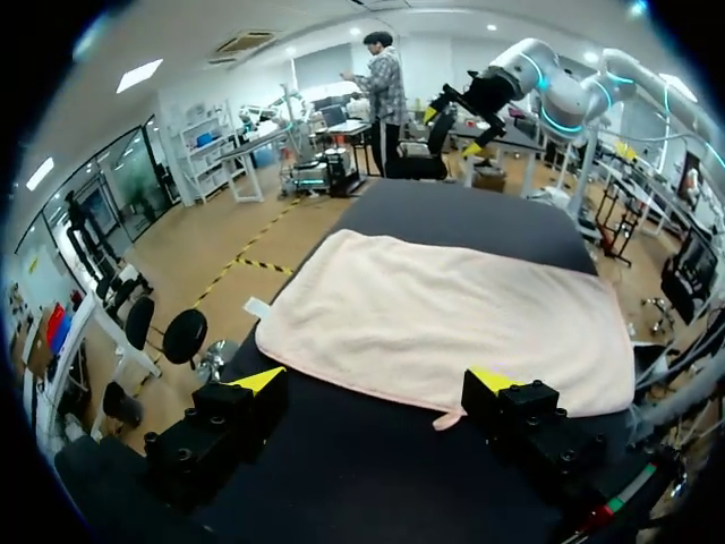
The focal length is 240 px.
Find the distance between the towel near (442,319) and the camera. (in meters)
Maybe 0.356 meters.
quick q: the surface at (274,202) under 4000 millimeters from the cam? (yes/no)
Yes.
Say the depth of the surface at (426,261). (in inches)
17.6 inches or so.
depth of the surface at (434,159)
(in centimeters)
Roughly 168.4 centimeters.
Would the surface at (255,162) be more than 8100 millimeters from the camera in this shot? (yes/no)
No.
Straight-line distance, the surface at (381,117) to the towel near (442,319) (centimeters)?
Looks like 200.1 centimeters.
